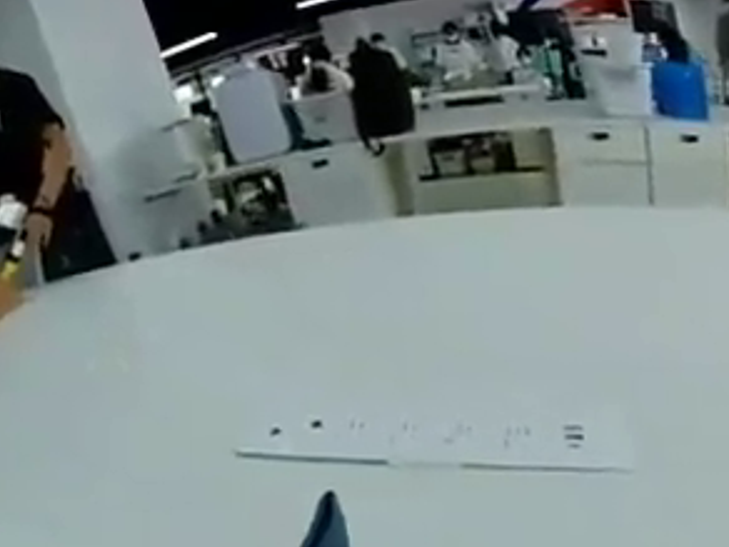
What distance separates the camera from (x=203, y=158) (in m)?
2.461

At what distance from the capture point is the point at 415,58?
18.055 ft

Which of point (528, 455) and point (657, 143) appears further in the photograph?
point (657, 143)

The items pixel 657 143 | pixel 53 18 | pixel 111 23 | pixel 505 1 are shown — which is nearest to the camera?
pixel 657 143

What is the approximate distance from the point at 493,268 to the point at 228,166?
6.464 ft

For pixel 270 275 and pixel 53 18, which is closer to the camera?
pixel 270 275

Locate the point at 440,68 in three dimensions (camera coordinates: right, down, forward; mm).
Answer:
(872, -2156, 5243)

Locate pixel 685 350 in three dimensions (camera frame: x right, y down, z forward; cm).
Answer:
(29.4, 4.8, 41.4)

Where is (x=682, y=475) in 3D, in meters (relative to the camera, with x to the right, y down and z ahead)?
(0.219, 0.113, 0.287)

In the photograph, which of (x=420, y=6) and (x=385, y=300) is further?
(x=420, y=6)

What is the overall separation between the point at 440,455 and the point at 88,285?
3.015 ft

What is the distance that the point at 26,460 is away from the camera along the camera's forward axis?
17.03 inches

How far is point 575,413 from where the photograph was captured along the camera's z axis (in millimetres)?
371

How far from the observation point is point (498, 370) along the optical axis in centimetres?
44.2

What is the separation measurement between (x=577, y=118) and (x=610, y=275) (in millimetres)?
1639

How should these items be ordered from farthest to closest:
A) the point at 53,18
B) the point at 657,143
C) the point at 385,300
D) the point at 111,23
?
the point at 111,23
the point at 53,18
the point at 657,143
the point at 385,300

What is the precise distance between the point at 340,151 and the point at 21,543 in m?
2.014

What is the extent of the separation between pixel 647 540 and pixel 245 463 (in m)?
0.296

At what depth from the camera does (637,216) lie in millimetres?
746

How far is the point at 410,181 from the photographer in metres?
2.863

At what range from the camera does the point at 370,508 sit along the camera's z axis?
1.045 ft

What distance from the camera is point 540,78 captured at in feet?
15.637

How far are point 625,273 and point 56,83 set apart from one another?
275.3 cm
